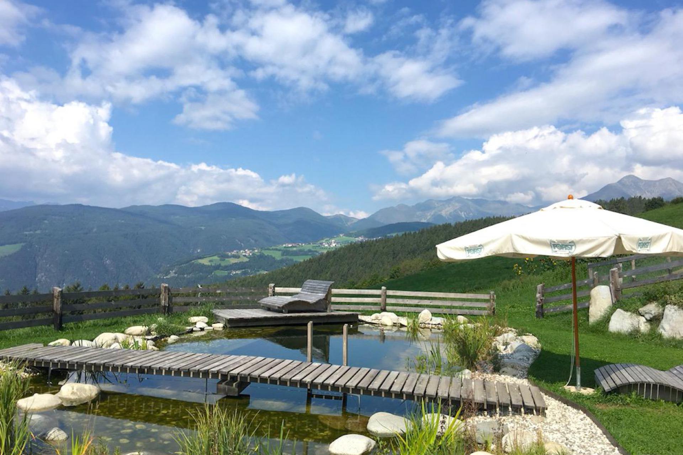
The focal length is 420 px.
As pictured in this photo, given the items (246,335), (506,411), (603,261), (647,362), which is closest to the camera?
(506,411)

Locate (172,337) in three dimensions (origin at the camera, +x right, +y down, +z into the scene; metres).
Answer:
(-4.63, 3.02, 11.55)

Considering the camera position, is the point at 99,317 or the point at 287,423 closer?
the point at 287,423

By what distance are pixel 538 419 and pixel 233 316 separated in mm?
9837

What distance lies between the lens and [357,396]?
24.9ft

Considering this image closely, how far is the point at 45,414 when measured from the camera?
6340 millimetres

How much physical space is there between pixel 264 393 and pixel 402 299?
396 inches

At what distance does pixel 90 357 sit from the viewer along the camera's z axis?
26.5ft

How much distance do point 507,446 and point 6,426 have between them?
5433 mm

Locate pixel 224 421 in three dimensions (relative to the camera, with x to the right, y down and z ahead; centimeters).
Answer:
(-148, 247, 536)

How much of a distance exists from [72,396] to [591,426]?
778 centimetres

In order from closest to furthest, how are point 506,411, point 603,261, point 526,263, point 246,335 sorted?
point 506,411 → point 246,335 → point 603,261 → point 526,263

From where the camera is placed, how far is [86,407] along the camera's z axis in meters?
6.75

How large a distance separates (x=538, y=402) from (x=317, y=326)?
9.08 metres

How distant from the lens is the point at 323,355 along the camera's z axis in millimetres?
10336

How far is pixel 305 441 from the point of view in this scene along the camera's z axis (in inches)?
226

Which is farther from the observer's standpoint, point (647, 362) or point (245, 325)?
point (245, 325)

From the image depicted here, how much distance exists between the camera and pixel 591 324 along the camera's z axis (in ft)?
39.6

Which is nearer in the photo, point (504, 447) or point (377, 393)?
point (504, 447)

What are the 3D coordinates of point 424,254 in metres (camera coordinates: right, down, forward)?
(12.25, 4.03, 62.50)

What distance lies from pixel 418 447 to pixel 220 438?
6.78 feet

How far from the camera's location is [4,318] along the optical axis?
19.4m

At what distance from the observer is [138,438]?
5695 millimetres
